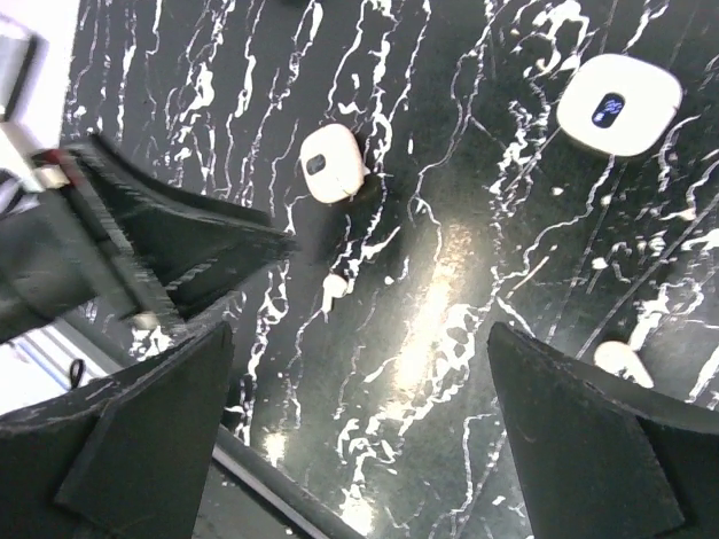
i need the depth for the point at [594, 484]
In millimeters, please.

Approximately 80 millimeters

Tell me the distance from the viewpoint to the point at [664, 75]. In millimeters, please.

Approximately 221 millimeters

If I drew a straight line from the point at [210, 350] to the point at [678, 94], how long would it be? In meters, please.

Approximately 0.247 meters

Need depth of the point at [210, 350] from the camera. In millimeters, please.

Approximately 129 millimeters

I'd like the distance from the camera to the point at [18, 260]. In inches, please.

Approximately 8.3 inches

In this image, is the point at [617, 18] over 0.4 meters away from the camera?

No

